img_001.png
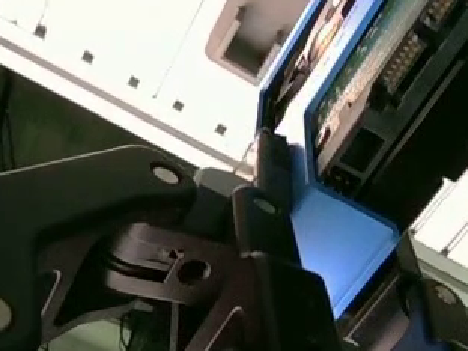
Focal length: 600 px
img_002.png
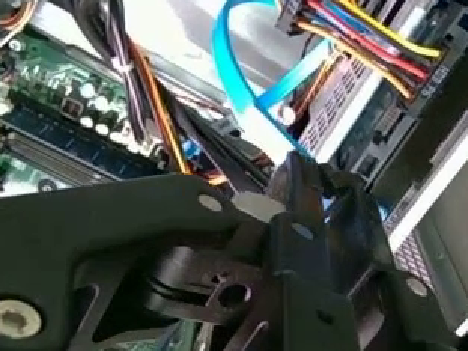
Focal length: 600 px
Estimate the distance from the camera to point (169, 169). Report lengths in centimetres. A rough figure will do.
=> 35 cm.
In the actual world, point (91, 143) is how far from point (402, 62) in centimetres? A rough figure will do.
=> 21 cm.
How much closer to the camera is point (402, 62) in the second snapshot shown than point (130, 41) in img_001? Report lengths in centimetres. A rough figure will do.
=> 31 cm.
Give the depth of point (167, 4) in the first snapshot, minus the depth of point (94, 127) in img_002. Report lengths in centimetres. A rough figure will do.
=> 13 cm.
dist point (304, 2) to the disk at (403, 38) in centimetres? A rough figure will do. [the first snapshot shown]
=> 34 cm.
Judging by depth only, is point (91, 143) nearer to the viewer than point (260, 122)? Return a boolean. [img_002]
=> False
